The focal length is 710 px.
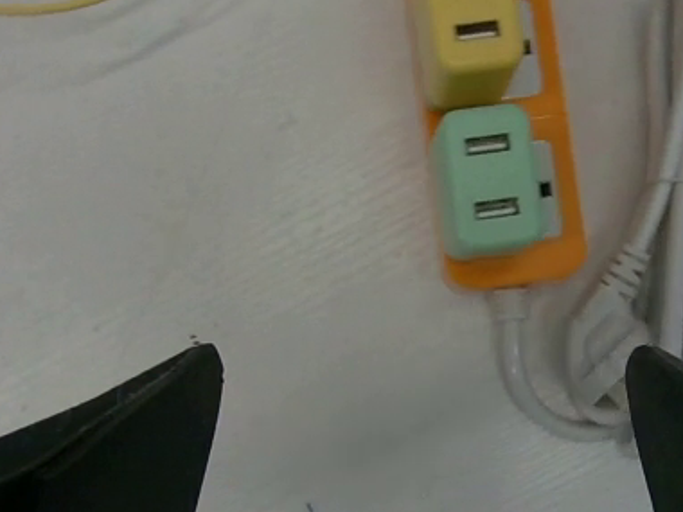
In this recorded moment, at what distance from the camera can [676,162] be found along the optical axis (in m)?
0.229

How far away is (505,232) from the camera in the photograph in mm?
190

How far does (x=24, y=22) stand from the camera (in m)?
0.285

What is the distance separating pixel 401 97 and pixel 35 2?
0.144 metres

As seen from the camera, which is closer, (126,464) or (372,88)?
(126,464)

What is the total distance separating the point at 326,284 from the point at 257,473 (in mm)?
75

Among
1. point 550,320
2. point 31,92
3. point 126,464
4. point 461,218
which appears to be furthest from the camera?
point 31,92

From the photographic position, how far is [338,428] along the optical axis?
0.265 metres

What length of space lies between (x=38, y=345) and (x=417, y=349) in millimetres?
142

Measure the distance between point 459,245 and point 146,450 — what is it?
0.107 metres

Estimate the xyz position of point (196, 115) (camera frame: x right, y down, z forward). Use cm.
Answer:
(-5.4, -5.3, 27.7)

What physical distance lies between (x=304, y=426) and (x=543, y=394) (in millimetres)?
91

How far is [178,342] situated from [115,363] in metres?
0.025

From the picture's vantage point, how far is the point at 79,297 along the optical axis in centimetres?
27.7

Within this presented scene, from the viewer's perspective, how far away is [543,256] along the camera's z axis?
232 mm

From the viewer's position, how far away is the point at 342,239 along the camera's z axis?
10.59 inches

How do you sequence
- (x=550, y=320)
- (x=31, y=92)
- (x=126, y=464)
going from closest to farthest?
(x=126, y=464), (x=550, y=320), (x=31, y=92)

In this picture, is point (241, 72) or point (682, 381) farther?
point (241, 72)

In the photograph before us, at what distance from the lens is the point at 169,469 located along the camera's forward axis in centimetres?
12.5

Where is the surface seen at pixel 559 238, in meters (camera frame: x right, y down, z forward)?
(0.074, -0.006, 0.232)

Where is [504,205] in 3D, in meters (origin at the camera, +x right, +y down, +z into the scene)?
(0.045, -0.014, 0.193)

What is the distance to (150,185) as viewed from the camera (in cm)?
27.7

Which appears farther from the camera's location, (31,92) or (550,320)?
(31,92)
